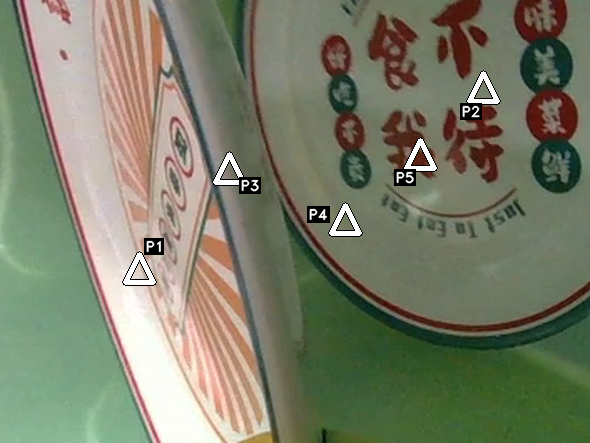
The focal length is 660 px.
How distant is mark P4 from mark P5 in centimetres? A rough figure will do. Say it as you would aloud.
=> five centimetres
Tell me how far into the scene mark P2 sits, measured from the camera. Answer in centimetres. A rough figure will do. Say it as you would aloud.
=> twenty centimetres
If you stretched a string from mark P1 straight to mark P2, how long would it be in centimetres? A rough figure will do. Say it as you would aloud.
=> eleven centimetres
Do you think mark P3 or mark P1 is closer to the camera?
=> mark P3
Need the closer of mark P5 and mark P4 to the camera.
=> mark P5
